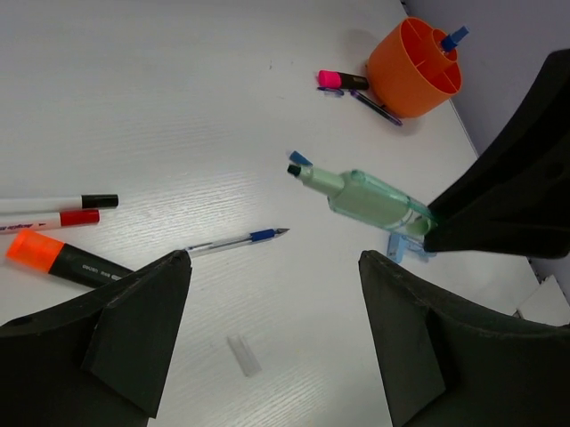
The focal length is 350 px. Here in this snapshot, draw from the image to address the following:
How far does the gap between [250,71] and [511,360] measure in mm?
487

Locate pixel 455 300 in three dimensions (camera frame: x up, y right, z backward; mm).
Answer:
(-21, 43, -89)

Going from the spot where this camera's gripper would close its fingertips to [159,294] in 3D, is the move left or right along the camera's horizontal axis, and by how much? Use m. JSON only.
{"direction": "left", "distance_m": 0.036}

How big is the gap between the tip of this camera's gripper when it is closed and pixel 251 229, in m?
0.250

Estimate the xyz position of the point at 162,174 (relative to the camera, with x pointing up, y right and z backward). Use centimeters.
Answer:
(4.6, -13.1, -36.3)

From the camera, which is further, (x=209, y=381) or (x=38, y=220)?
(x=209, y=381)

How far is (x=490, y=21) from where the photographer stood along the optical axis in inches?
28.38

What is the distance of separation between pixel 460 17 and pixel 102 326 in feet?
3.059

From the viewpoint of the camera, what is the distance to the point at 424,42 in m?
0.546

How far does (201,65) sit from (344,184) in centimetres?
33.6

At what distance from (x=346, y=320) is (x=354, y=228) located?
4.99 inches

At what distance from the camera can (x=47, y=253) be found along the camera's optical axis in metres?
0.277

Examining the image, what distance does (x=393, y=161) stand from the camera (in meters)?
0.578

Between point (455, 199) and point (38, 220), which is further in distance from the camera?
point (38, 220)

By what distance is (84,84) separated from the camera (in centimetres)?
35.0

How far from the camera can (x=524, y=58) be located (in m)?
0.690

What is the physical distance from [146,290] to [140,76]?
356 millimetres

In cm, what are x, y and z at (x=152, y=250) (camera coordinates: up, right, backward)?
(-3.0, -12.9, -33.3)

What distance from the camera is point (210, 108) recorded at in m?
0.421

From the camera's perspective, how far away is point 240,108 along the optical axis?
44.5 centimetres

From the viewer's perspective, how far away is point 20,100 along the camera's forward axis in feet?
1.033

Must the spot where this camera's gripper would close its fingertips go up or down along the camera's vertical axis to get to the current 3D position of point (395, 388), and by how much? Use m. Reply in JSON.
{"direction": "down", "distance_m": 0.034}

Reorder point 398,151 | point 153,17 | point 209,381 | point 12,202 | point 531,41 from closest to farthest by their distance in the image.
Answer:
1. point 12,202
2. point 209,381
3. point 153,17
4. point 398,151
5. point 531,41

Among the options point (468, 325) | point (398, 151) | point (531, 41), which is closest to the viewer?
point (468, 325)

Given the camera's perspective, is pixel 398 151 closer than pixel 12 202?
No

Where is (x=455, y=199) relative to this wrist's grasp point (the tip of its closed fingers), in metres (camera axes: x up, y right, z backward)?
(0.028, 0.108, -0.061)
